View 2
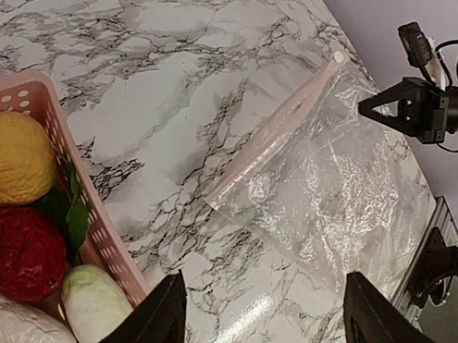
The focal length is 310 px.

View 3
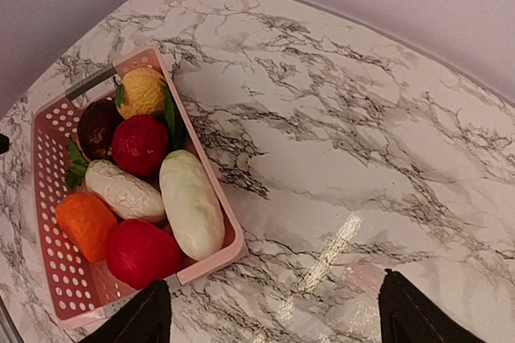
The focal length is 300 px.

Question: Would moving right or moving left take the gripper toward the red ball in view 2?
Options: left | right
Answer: left

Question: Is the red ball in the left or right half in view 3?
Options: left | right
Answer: left

